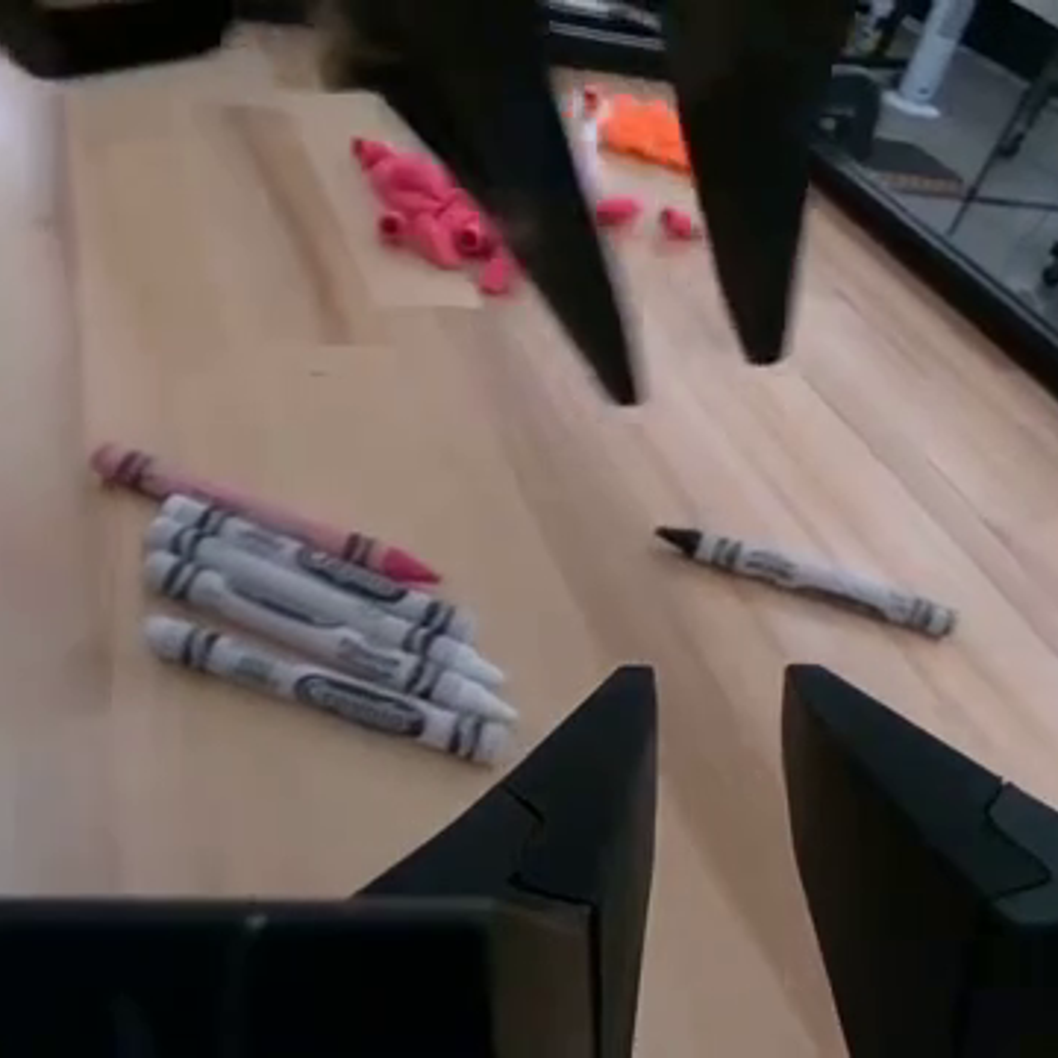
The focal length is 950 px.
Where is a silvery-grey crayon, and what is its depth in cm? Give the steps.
Pixel: (183, 645)
Edge pixels: (146, 631), (503, 748)
Size in the image = √((503 − 146)² + (748 − 631)²) = 376 px
Actual size ≈ 8.0 cm
Depth = focal length × actual size ÷ size in the image = 950 × 8.0 ÷ 376 = 20.2 cm
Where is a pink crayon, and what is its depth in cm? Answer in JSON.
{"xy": [130, 468], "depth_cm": 23.9}
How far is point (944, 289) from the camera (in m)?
0.487
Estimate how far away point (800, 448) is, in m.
0.344
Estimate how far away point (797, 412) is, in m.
0.362
